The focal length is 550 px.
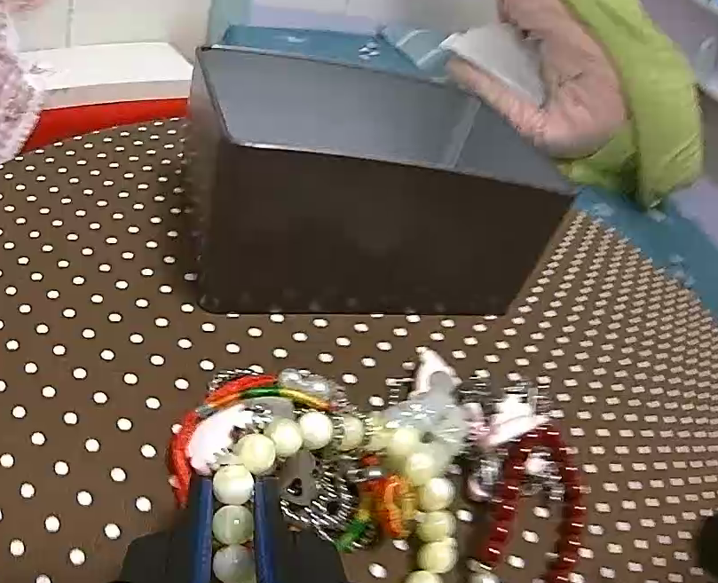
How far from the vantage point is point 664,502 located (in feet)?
0.646

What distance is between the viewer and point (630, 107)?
1149 millimetres

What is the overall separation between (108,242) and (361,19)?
159.8 centimetres

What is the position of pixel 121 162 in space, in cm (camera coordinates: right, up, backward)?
(-11.3, 6.6, -24.4)

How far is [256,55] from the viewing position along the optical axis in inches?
8.63

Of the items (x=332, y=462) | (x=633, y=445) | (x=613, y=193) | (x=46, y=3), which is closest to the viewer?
(x=332, y=462)

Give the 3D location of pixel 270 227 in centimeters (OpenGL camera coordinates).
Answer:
(-2.8, 2.0, -17.1)

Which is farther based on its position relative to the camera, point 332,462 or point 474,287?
point 474,287

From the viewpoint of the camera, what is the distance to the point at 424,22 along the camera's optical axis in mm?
1675

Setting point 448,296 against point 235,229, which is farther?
point 448,296

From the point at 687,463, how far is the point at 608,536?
82mm

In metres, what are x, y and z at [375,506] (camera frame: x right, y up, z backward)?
(0.006, -0.056, -0.136)

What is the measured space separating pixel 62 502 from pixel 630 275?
1.132 feet

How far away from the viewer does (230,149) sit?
150 millimetres

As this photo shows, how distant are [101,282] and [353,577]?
0.134 metres

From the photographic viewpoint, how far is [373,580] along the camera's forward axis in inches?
5.33

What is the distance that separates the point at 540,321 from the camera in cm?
25.6

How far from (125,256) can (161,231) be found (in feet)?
0.075

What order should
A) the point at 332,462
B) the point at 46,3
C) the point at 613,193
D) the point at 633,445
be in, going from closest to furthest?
the point at 332,462, the point at 633,445, the point at 46,3, the point at 613,193

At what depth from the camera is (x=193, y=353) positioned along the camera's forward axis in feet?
0.569

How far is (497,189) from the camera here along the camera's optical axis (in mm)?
190

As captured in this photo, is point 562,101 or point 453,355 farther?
point 562,101

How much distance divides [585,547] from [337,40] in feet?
5.132
